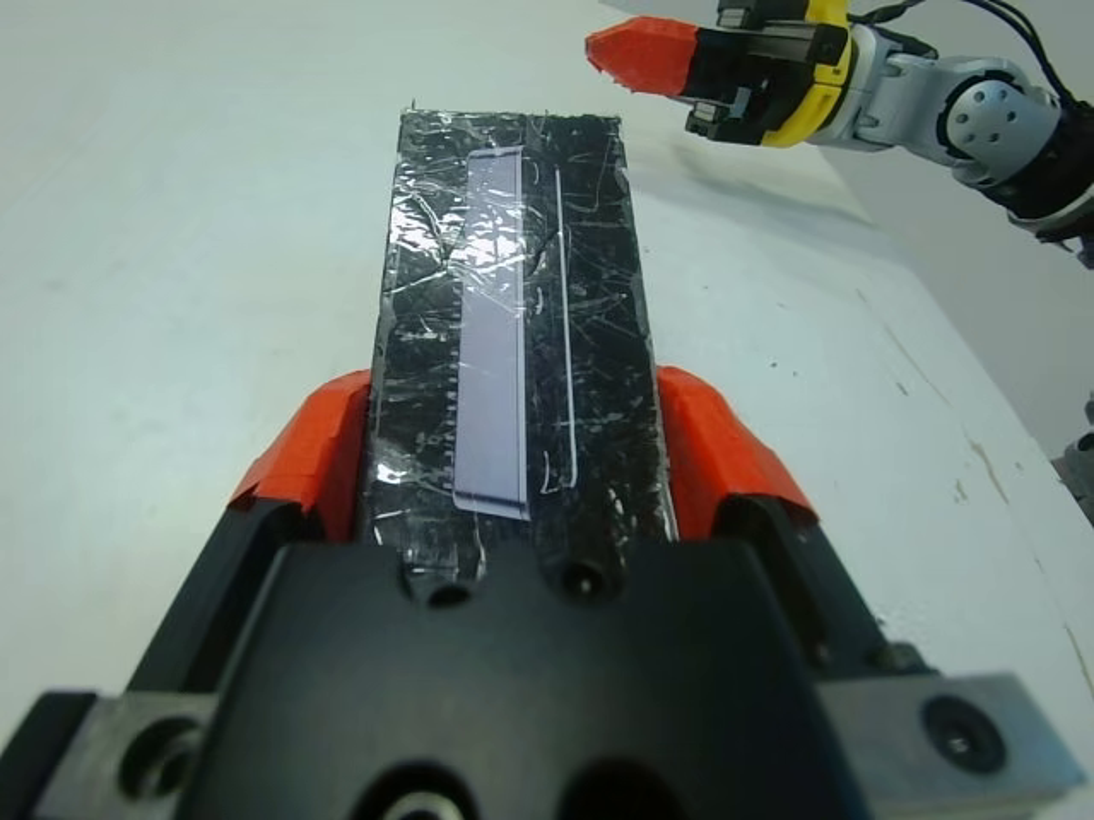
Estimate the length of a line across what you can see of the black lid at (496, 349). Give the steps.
True size: about 5.8 cm
Endpoints: (375, 349), (650, 349)
Size in the image = 650 - 375 = 275 px
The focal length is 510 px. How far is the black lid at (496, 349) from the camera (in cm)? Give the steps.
Distance = focal length * true size / size in the image = 510 * 5.8 / 275 = 10.8 cm
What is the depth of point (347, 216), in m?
0.192
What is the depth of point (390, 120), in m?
0.259
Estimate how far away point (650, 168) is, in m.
0.306
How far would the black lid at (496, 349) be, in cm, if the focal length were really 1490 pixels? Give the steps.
Distance = focal length * true size / size in the image = 1490 * 5.8 / 275 = 31.4 cm
